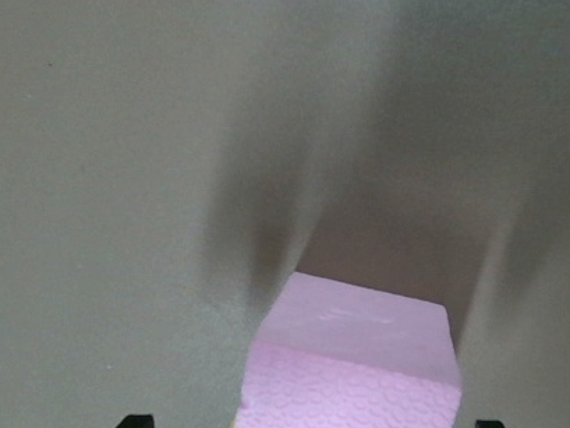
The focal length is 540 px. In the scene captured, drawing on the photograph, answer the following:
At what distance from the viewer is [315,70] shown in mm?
194

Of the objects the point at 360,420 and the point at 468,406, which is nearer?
the point at 360,420

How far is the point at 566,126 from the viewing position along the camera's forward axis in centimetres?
18.1

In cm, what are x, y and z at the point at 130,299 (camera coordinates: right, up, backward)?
(-6.1, -3.4, -22.3)

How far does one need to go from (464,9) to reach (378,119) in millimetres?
47

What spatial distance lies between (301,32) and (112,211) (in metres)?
0.10

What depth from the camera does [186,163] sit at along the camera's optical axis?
0.685ft

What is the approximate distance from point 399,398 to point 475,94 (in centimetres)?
10.8

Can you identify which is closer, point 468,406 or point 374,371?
point 374,371

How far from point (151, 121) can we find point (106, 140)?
1.9 centimetres

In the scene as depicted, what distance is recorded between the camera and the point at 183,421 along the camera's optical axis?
0.23 meters

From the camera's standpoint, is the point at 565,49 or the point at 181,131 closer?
the point at 565,49

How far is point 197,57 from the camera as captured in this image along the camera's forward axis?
20.1 cm

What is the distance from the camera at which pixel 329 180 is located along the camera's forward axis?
0.655ft

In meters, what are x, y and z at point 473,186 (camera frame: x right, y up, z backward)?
(0.068, 0.010, -0.190)

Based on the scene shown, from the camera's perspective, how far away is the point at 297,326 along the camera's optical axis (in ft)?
0.53

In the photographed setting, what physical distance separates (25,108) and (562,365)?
0.23 m

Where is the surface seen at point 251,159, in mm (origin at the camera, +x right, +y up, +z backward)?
(-12, 20, -204)

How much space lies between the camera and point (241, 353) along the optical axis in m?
0.22

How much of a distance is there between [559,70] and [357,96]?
0.231 feet

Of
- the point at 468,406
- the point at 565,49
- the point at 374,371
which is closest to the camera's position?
the point at 374,371

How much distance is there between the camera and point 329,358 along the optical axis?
0.473 feet

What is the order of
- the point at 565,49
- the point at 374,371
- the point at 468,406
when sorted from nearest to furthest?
the point at 374,371
the point at 565,49
the point at 468,406
